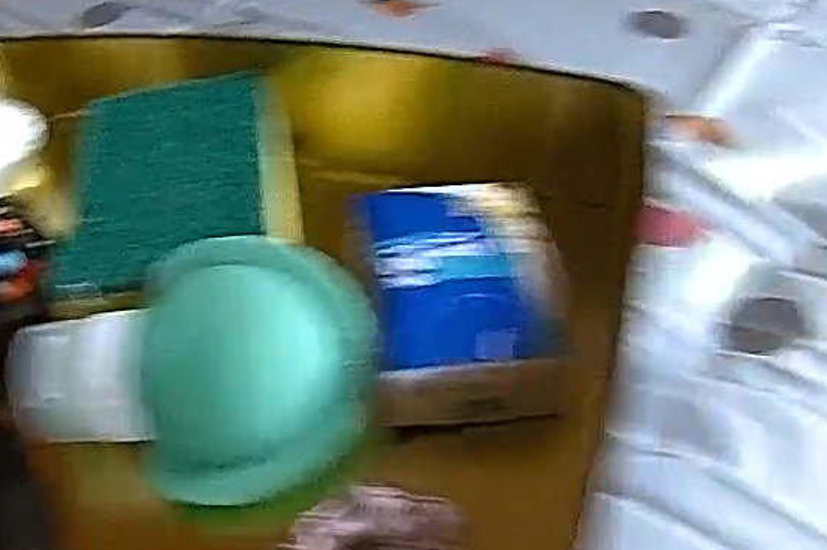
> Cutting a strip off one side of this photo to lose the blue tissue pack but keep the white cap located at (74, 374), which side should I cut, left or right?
right
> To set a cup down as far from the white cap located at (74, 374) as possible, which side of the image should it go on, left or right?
right
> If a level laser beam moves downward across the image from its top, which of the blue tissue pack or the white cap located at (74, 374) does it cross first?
the blue tissue pack
